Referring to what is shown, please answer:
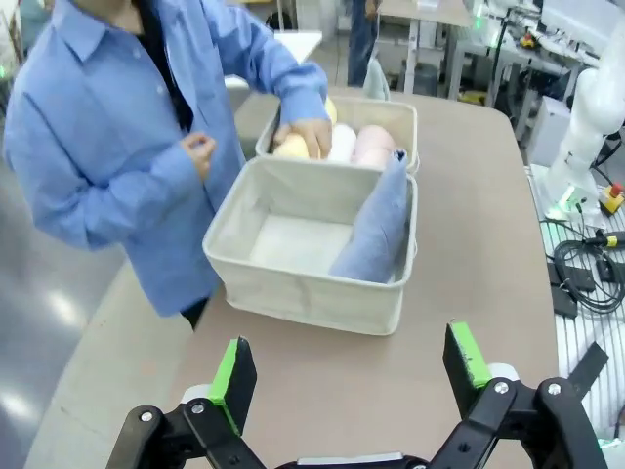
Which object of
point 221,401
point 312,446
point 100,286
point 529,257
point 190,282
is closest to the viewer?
point 221,401

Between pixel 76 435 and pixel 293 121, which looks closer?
pixel 293 121

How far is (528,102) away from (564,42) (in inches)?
21.76

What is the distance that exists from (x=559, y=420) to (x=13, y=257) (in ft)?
9.227

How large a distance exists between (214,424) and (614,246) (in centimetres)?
107.8

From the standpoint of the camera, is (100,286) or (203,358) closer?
(203,358)

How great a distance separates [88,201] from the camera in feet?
1.598

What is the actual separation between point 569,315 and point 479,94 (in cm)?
231.8

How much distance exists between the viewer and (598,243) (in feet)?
2.398

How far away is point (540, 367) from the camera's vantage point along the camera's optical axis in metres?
0.455

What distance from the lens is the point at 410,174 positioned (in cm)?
57.1

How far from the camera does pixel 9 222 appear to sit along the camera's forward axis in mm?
2104

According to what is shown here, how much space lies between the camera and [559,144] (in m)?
1.939

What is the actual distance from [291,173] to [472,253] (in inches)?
14.12

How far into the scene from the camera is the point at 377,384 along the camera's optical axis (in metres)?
0.471

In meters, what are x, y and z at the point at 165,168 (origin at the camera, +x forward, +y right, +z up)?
(0.515, -0.228, 0.111)

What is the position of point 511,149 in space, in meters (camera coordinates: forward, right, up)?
(0.809, 0.526, 0.238)

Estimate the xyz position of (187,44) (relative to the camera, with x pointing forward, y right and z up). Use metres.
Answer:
(0.541, -0.221, 0.348)

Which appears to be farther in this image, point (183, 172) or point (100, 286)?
point (100, 286)

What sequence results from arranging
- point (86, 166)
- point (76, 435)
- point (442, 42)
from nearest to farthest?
point (86, 166) → point (76, 435) → point (442, 42)

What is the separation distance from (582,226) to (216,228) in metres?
0.950

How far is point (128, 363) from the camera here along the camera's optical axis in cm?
137.4

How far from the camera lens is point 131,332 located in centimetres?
147.8
